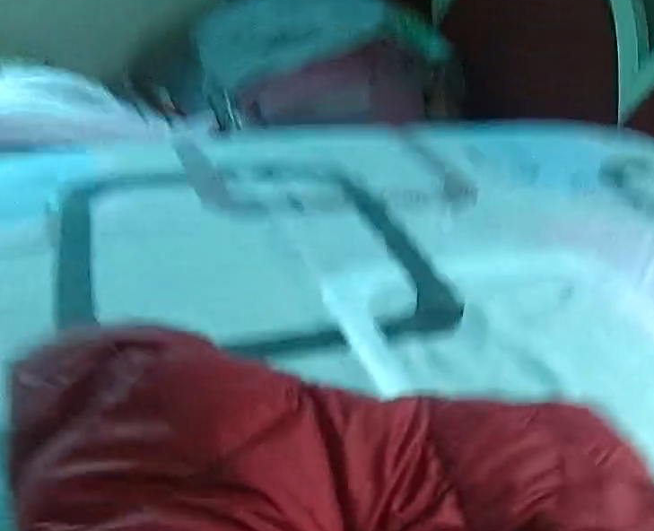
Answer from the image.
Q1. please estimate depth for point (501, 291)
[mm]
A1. Roughly 427 mm from the viewpoint.

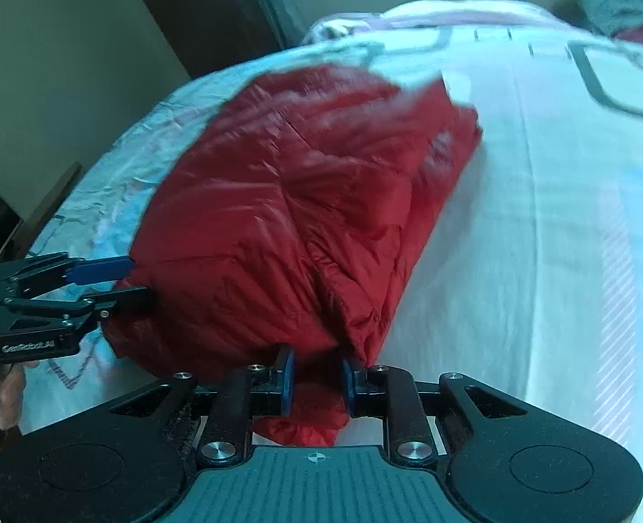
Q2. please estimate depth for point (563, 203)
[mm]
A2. Roughly 158 mm from the viewpoint.

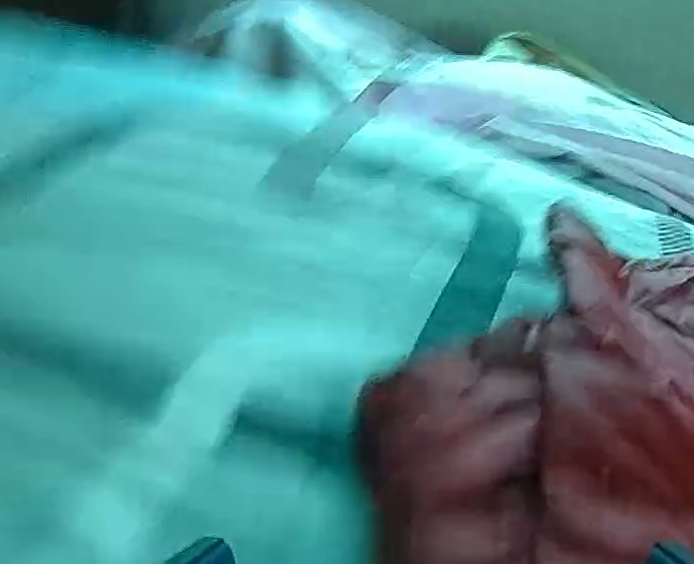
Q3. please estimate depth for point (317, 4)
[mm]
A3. Roughly 1098 mm from the viewpoint.

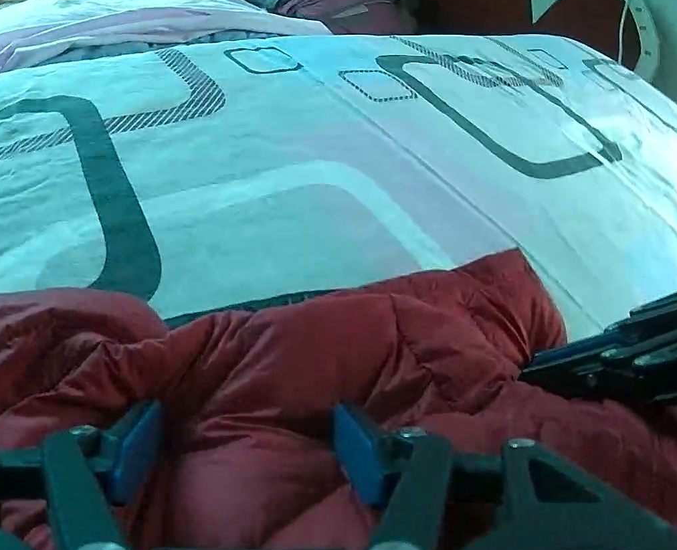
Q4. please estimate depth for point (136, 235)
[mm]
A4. Roughly 207 mm from the viewpoint.

